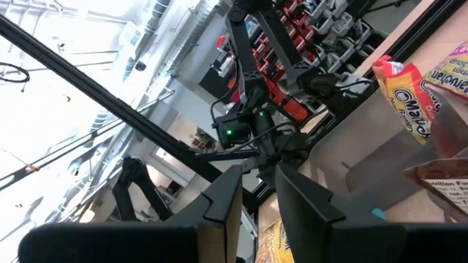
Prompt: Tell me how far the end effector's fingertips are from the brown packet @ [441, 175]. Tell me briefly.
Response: I'd put it at 0.153 metres.

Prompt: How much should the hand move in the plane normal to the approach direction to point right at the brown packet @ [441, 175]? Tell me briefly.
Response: You'd move 0.139 metres right and 0.033 metres down.

